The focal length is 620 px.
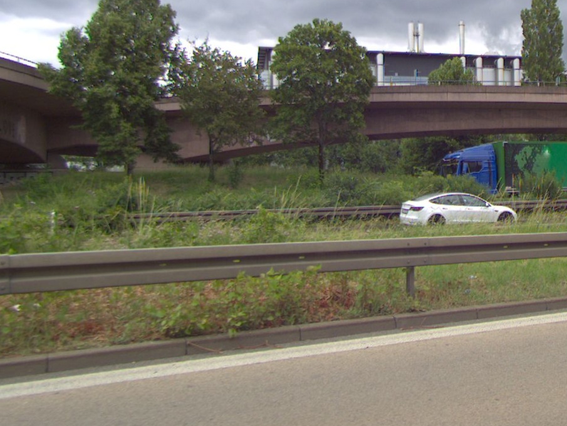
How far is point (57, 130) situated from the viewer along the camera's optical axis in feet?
201

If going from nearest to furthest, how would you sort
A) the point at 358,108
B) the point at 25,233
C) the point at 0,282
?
the point at 0,282, the point at 25,233, the point at 358,108

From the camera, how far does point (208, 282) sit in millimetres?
7493

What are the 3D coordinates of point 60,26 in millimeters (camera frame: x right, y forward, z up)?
(-13283, 40695, 10998)

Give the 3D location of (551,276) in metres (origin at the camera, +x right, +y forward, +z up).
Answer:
(3.56, 7.80, -0.83)

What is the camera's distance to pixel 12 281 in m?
5.56

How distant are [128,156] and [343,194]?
1958 cm

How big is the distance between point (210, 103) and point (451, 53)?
98.8 ft

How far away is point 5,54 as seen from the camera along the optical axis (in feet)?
132

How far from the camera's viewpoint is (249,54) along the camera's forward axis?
43332 millimetres

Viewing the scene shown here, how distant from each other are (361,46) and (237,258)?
40.1m

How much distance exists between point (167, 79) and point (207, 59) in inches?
117

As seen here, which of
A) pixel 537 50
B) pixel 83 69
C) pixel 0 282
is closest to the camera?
pixel 0 282

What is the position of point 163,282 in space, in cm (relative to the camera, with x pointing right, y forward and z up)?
(-123, 710, -71)

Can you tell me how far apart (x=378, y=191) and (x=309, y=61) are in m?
18.1

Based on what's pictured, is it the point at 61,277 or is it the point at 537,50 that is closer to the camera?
the point at 61,277

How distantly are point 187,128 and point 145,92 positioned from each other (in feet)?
61.7

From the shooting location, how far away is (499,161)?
33.4 m

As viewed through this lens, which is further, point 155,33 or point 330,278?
point 155,33

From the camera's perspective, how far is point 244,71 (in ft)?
135

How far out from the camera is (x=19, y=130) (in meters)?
51.9

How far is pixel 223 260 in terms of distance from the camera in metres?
6.10

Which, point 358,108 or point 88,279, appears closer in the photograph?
point 88,279
